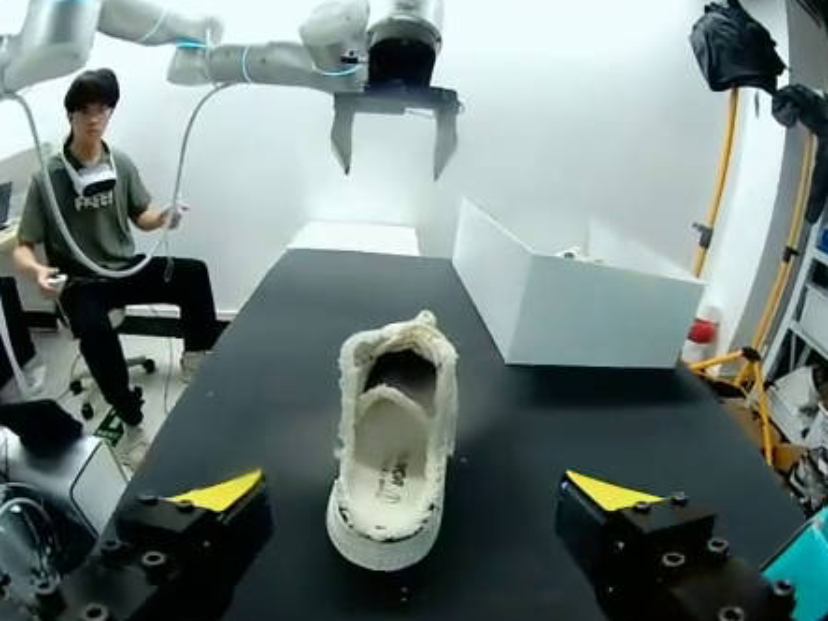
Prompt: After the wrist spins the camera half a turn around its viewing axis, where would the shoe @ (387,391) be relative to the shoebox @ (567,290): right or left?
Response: Right

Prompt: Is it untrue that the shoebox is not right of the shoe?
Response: Yes

